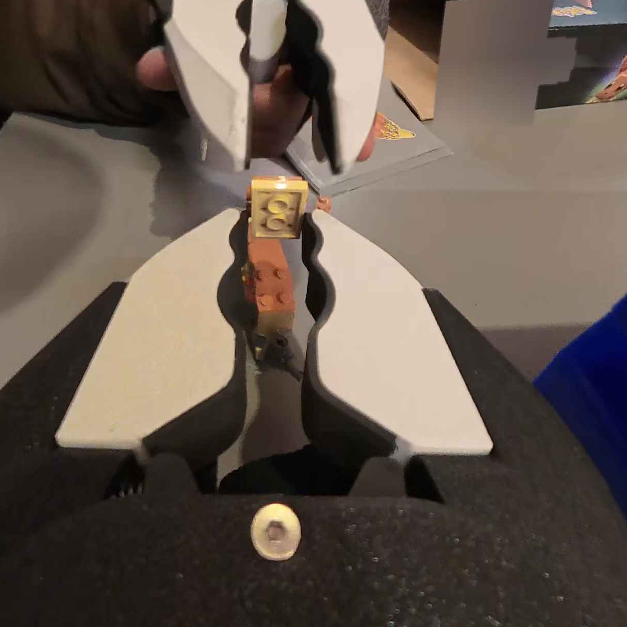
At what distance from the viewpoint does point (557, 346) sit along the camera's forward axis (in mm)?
229

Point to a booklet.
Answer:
[376,162]

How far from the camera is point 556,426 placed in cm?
7.6

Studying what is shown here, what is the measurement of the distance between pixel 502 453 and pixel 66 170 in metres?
0.285

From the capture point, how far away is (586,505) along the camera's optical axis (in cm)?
6.7

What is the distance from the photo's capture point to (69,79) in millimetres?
249

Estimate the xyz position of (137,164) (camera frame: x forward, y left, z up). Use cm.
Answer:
(25.9, 12.1, 10.5)

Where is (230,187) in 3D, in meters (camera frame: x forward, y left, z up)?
(0.260, 0.056, 0.087)

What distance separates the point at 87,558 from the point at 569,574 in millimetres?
57

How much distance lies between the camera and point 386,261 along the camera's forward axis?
0.106 m

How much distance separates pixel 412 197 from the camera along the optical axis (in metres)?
0.280

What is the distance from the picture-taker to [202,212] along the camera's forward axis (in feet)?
0.803

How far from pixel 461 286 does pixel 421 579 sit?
20.7 cm

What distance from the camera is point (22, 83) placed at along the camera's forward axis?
25.3 centimetres

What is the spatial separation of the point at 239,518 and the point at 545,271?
0.835 ft
